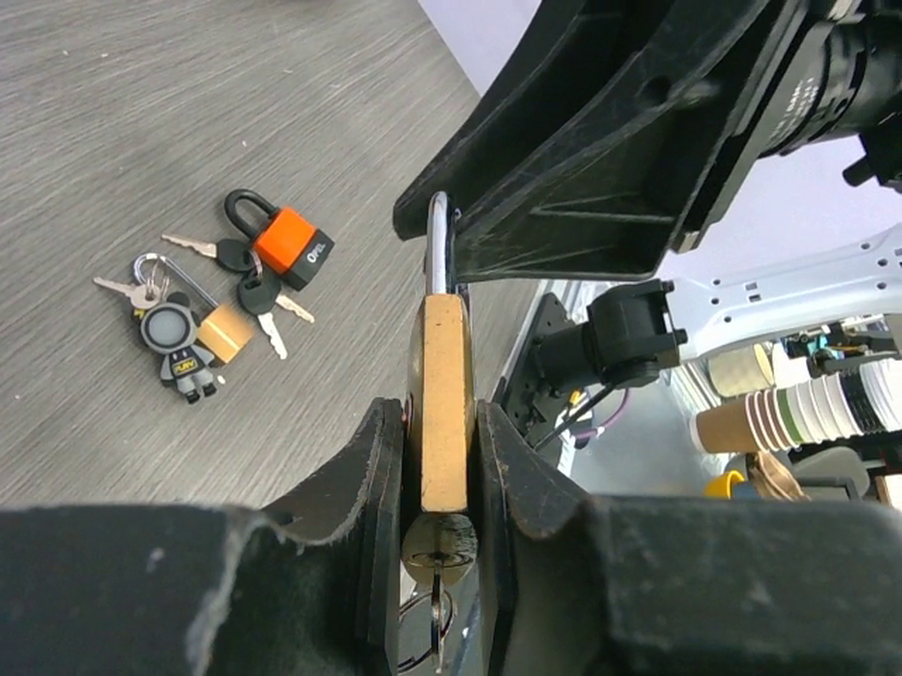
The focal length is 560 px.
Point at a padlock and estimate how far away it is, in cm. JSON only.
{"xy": [289, 245], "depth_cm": 35.8}
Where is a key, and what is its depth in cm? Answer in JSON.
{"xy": [230, 252], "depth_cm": 34.2}
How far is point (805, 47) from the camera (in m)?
0.146
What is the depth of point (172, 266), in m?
0.314
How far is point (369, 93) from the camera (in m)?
0.510
